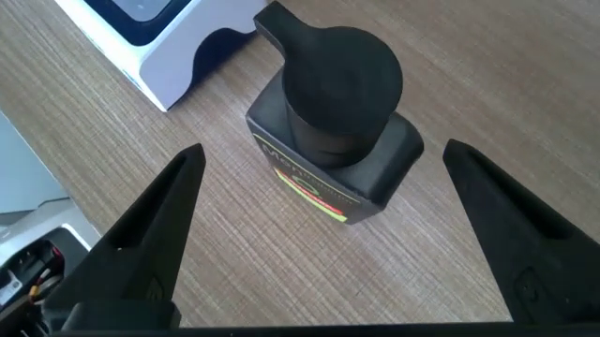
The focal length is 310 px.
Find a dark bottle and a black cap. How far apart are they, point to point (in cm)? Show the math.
Dark bottle: pixel (340, 145), depth ≈ 8.7 cm
Black cap: pixel (342, 71), depth ≈ 8.3 cm
Difference across the image ≈ 2.0 cm
Depth difference = 8.7 − 8.3 = 0.4 cm
Distance = √(difference across the image² + depth difference²) = √(2.0² + 0.4²) = 2.0 cm
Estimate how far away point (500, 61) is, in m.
0.230
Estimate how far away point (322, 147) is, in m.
0.092
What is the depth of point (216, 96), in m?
0.229
